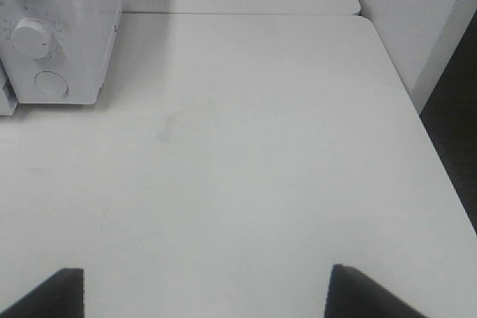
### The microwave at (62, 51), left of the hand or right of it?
left

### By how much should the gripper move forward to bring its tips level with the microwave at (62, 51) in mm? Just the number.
378

